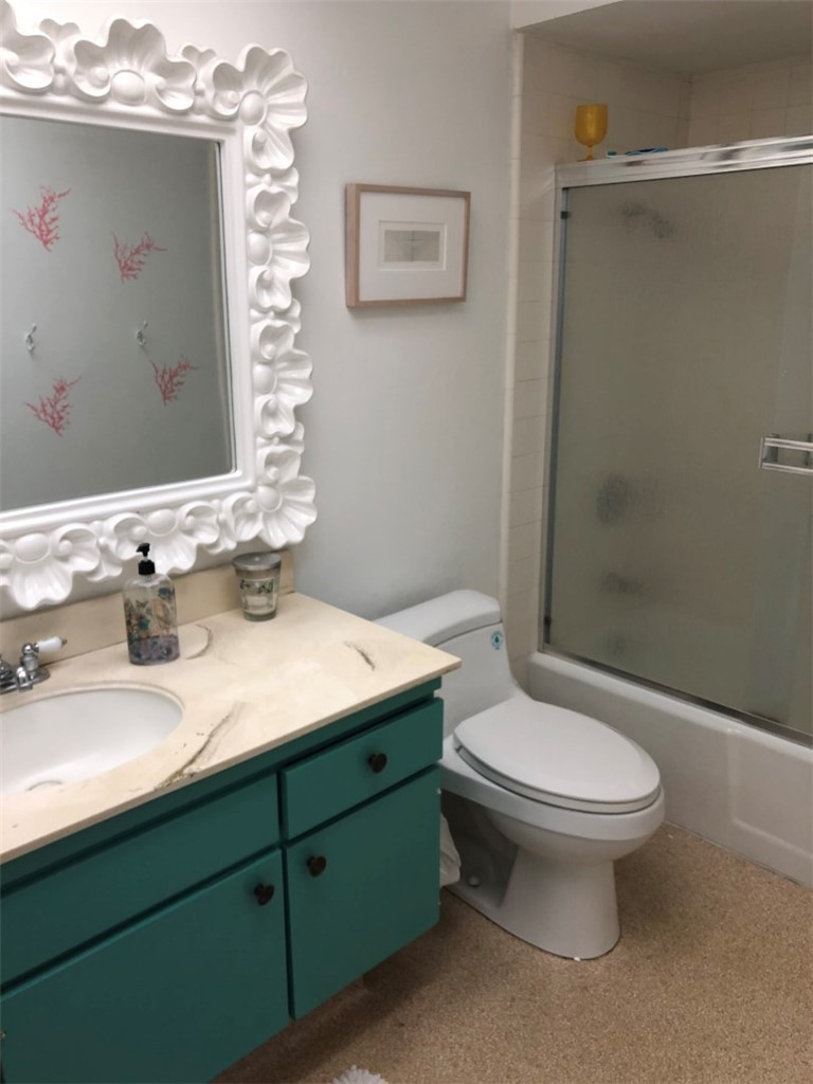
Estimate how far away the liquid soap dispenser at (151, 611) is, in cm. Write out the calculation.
Opposite edges: (143, 543), (156, 664)
True size ≈ 23.2 cm
Size in the image = √((156 - 143)² + (664 - 543)²) = 122 px
Focal length ≈ 880 px
Distance from the camera = focal length × true size / size in the image = 880 × 23.2 / 122 = 167.3 cm
